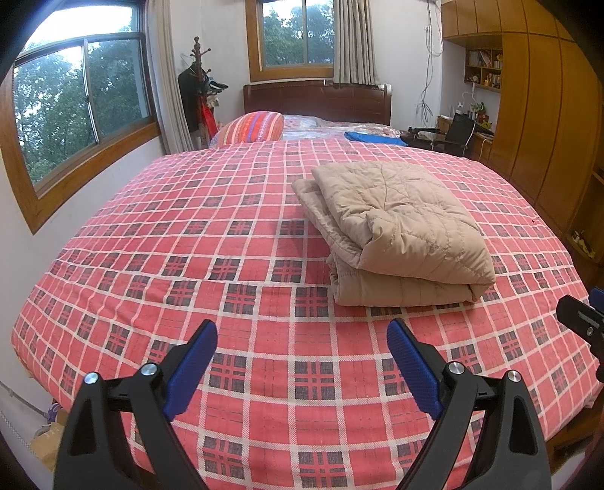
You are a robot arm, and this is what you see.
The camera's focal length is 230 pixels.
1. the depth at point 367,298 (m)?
0.257m or so.
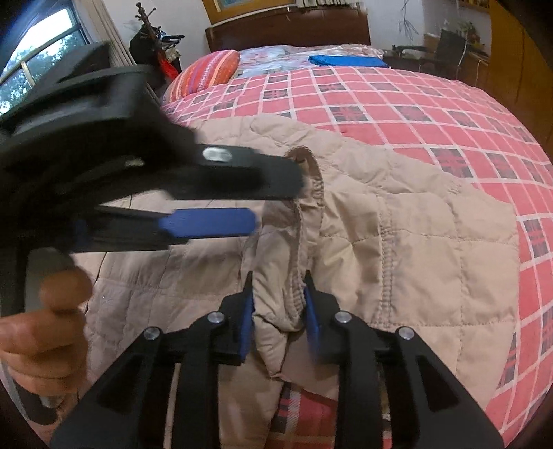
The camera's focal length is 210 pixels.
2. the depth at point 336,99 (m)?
0.257m or so.
